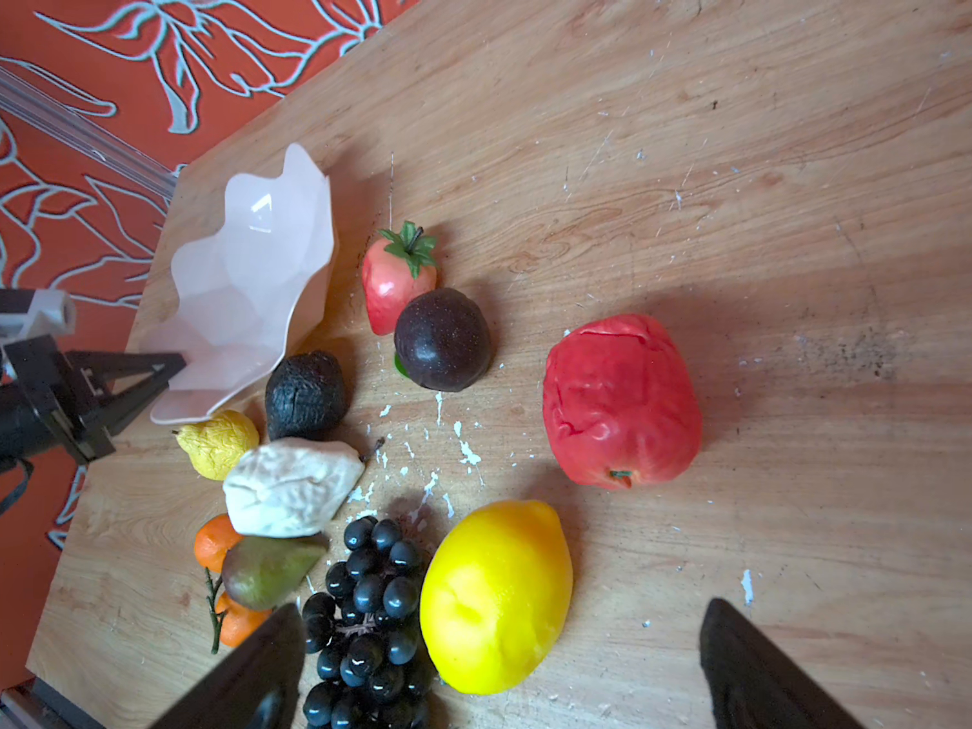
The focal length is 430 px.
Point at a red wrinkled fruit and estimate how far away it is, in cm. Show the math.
Pixel: (624, 420)
Edges: (545, 428), (690, 382)
Size in the image = √((690 - 545)² + (428 - 382)²) = 152 px
Physical size ≈ 6.4 cm
Depth = focal length × physical size / size in the image = 430 × 6.4 / 152 = 18.1 cm
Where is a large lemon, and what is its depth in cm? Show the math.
Pixel: (499, 582)
Edges: (421, 597), (570, 597)
Size in the image = 570 - 421 = 149 px
Physical size ≈ 7.0 cm
Depth = focal length × physical size / size in the image = 430 × 7.0 / 149 = 20.2 cm
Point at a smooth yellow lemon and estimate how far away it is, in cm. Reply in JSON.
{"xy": [215, 442], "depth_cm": 37.5}
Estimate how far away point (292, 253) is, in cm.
45.2
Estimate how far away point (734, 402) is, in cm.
21.2
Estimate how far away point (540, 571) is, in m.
0.196
